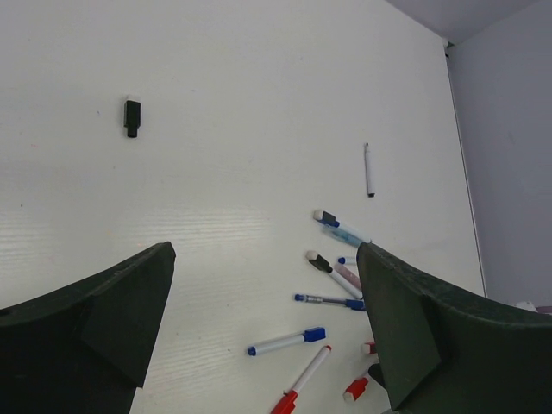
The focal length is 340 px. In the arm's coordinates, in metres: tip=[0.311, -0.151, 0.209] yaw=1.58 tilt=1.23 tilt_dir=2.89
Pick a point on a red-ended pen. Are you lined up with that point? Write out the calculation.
Red-ended pen: at (288, 397)
Spot straight below the gripper: (144, 274)
Error right in the picture ≈ 0.165 m
Error up in the picture ≈ -0.128 m
Picture right, in the arm's axes = (cos(yaw), sin(yaw)) = (cos(1.58), sin(1.58)) = (-0.009, 1.000)
Picture up, in the arm's axes = (-sin(yaw), cos(yaw)) = (-1.000, -0.009)
Move = error right × picture right + error up × picture up = 0.165 × (-0.009, 1.000) + (-0.128) × (-1.000, -0.009) = (0.127, 0.166) m
Target = tip + move = (0.311, -0.151) + (0.127, 0.166) = (0.438, 0.015) m
Distance to move = √(0.127² + 0.166²) = 0.209 m
Lined up (within 0.02 m)? 0.209 ≥ 0.02, so no
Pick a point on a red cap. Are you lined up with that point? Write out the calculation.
Red cap: at (357, 388)
Spot straight below the gripper: (144, 274)
Error right in the picture ≈ 0.276 m
Error up in the picture ≈ -0.135 m
Picture right, in the arm's axes = (cos(yaw), sin(yaw)) = (cos(1.58), sin(1.58)) = (-0.009, 1.000)
Picture up, in the arm's axes = (-sin(yaw), cos(yaw)) = (-1.000, -0.009)
Move = error right × picture right + error up × picture up = 0.276 × (-0.009, 1.000) + (-0.135) × (-1.000, -0.009) = (0.133, 0.277) m
Target = tip + move = (0.311, -0.151) + (0.133, 0.277) = (0.444, 0.126) m
Distance to move = √(0.133² + 0.277²) = 0.307 m
Lined up (within 0.02 m)? 0.307 ≥ 0.02, so no
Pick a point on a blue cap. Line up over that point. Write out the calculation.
Blue cap: at (315, 334)
Spot straight below the gripper: (144, 274)
Error right in the picture ≈ 0.200 m
Error up in the picture ≈ -0.063 m
Picture right, in the arm's axes = (cos(yaw), sin(yaw)) = (cos(1.58), sin(1.58)) = (-0.009, 1.000)
Picture up, in the arm's axes = (-sin(yaw), cos(yaw)) = (-1.000, -0.009)
Move = error right × picture right + error up × picture up = 0.200 × (-0.009, 1.000) + (-0.063) × (-1.000, -0.009) = (0.061, 0.201) m
Target = tip + move = (0.311, -0.151) + (0.061, 0.201) = (0.372, 0.050) m
Distance to move = √(0.061² + 0.201²) = 0.210 m
Lined up to begin with (within 0.02 m)? 0.210 ≥ 0.02, so no
